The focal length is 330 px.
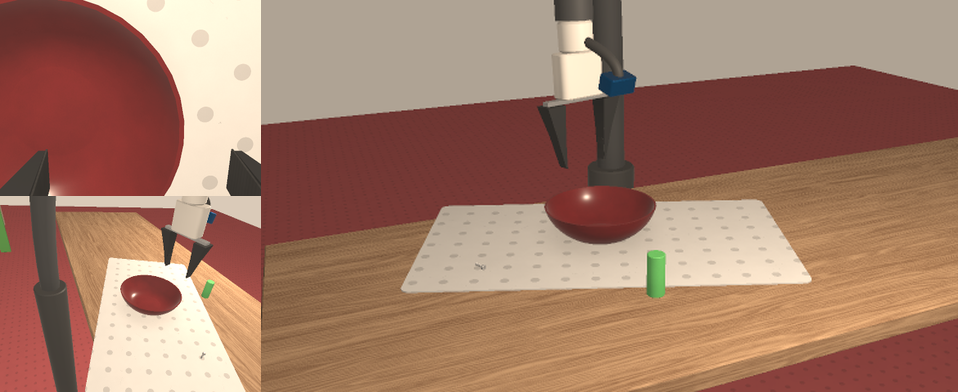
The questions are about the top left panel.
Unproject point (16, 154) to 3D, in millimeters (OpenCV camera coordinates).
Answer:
(-88, 44, 254)

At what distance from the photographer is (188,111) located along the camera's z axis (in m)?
0.260

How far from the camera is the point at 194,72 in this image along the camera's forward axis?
0.827 ft

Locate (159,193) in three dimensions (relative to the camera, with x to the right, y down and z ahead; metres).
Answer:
(0.019, 0.062, 0.222)

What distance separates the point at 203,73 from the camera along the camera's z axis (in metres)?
0.253

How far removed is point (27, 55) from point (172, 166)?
12.5 centimetres

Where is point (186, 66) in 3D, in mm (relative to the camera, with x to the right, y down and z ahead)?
(41, -23, 250)

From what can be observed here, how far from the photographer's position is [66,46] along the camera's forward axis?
0.230m

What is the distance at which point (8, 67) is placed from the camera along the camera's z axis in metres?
0.234

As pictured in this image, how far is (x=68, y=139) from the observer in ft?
0.837

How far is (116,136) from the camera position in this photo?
254 millimetres

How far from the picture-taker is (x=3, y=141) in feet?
0.820

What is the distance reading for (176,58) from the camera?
9.76 inches
